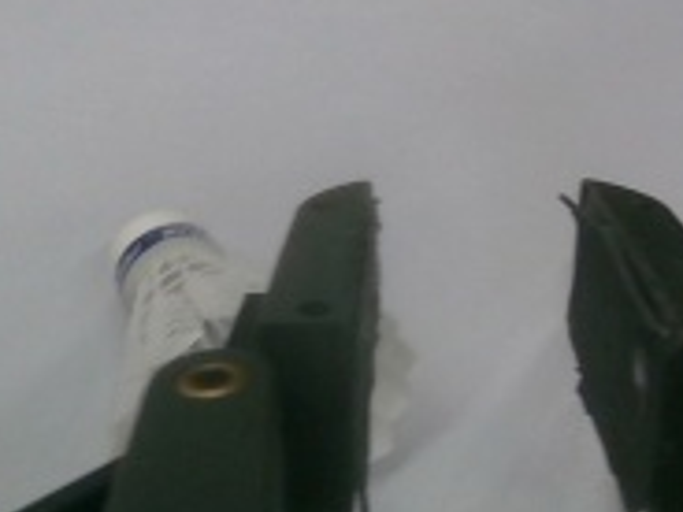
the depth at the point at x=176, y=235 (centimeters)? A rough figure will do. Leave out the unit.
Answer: 20
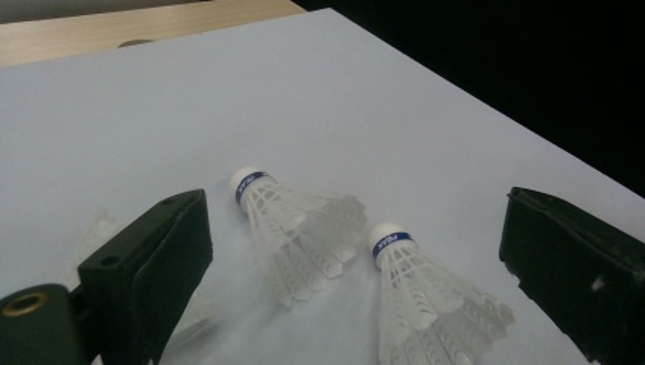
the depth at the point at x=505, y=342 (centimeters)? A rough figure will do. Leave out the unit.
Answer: 18
